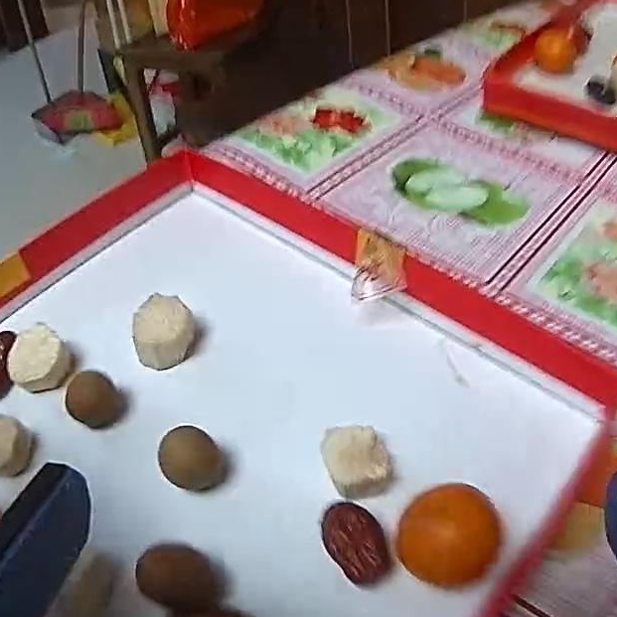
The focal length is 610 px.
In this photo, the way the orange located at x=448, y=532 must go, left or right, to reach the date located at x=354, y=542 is left.
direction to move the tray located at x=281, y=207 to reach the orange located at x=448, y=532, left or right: right
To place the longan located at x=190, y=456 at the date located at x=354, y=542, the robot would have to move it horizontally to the right in the image.
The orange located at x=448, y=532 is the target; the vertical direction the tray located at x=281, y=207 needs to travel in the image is down.
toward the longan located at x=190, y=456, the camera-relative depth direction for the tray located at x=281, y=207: closer
